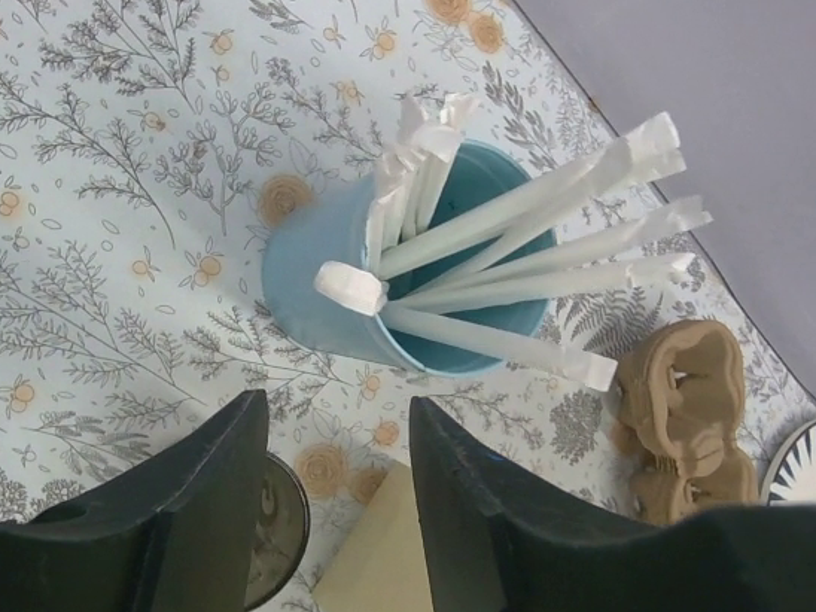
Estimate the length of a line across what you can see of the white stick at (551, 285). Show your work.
True size ≈ 13.2 cm
Endpoints: (409, 306), (688, 265)
Size in pixels = √((688 − 409)² + (306 − 265)²) = 282 px
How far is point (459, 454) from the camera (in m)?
0.101
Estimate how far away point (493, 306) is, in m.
0.303
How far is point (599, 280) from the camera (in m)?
0.255
